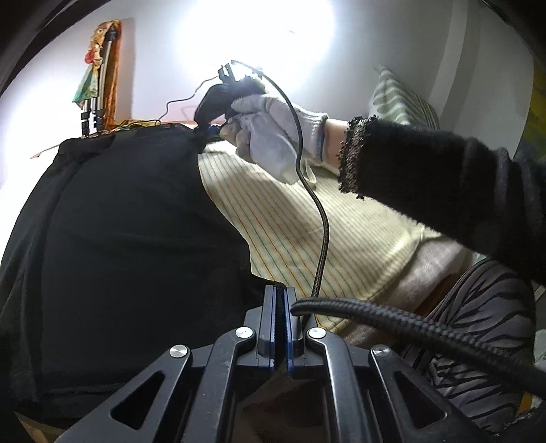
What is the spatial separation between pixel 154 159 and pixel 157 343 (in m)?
0.26

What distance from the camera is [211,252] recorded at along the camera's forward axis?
0.600 feet

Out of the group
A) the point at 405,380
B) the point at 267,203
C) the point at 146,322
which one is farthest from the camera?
the point at 267,203

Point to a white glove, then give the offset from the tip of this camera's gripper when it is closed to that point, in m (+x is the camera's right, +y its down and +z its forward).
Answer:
(273, 133), offset (0.001, -0.137, 0.060)

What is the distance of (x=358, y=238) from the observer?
0.26 metres

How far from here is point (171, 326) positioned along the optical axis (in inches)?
5.10

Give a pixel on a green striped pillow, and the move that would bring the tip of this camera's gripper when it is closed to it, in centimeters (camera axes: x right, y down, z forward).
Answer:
[399, 99], offset (53.0, -60.8, 48.5)

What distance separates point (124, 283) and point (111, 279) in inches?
0.57

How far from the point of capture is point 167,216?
7.85 inches

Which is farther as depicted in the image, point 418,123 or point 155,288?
point 418,123

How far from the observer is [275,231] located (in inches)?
9.06

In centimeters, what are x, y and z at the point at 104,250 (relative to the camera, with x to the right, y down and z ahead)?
(-15.7, 1.3, 15.0)

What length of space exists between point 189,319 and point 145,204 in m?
0.14

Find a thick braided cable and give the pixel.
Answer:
(409, 327)

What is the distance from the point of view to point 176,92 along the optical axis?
1.441 feet

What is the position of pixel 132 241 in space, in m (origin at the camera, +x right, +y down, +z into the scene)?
(-0.132, 0.005, 0.165)

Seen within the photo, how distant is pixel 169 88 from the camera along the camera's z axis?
1.385ft

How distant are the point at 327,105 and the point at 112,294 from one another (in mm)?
849

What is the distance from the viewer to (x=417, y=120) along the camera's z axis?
0.72m
